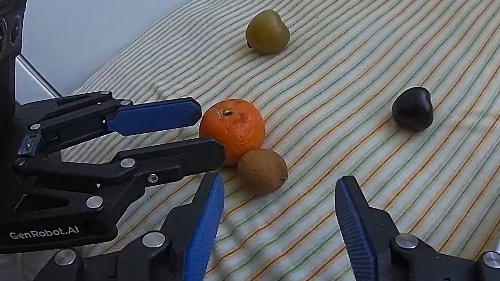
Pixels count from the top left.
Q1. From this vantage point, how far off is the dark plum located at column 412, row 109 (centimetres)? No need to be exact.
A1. 16

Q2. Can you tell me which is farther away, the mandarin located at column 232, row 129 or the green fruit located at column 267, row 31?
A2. green fruit

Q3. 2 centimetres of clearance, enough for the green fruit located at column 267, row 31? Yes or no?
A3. no

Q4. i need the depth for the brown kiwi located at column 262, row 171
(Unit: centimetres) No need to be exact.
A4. 15

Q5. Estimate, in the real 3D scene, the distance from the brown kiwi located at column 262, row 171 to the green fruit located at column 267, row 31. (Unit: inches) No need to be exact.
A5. 4

